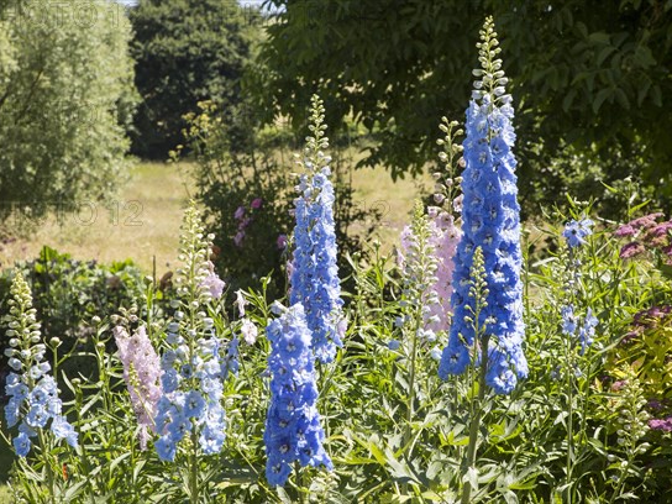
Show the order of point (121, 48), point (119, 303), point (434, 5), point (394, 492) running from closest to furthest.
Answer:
point (394, 492)
point (434, 5)
point (119, 303)
point (121, 48)

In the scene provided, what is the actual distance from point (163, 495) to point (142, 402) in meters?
0.38

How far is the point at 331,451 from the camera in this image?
12.6ft

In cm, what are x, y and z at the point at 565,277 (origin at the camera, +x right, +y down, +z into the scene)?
(85, 9, 351)

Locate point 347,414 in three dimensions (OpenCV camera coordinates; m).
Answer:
(0.05, 0.70, 4.09)

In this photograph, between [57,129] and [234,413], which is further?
[57,129]

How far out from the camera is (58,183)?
915 inches

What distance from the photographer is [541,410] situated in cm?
415

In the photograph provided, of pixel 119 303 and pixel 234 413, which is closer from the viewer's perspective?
pixel 234 413

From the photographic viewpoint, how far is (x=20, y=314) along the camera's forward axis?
3.12 metres

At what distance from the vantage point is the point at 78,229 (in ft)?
75.7

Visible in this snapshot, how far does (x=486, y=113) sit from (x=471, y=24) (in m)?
6.04

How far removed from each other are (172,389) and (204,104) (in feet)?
28.1

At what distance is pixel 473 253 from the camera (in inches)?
117

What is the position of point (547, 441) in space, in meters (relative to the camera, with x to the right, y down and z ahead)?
(0.90, 0.81, 4.06)

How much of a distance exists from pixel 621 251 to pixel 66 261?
7.84 meters

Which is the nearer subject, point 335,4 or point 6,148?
point 335,4

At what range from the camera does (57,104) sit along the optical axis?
23.2 m

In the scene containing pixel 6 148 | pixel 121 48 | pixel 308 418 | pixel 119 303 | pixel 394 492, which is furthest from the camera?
pixel 121 48

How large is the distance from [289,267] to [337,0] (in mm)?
4284

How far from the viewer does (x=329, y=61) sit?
31.3 feet

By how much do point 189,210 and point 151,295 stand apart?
1189 mm

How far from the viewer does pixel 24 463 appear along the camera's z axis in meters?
3.64
